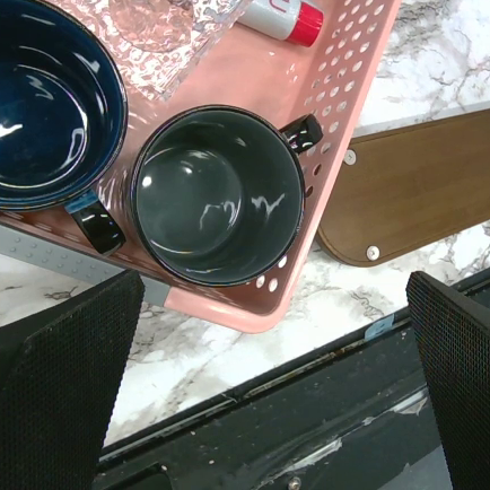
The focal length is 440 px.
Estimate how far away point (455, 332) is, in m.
0.11
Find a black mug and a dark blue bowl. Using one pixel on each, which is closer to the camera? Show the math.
Black mug: at (218, 184), depth ~ 29.4 cm
Dark blue bowl: at (27, 101), depth ~ 24.3 cm
Compare the depths: 24.3 < 29.4
Answer: dark blue bowl
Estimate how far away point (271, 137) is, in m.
0.23
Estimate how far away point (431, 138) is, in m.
0.38
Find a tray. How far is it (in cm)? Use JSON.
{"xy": [324, 78], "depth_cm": 31.4}
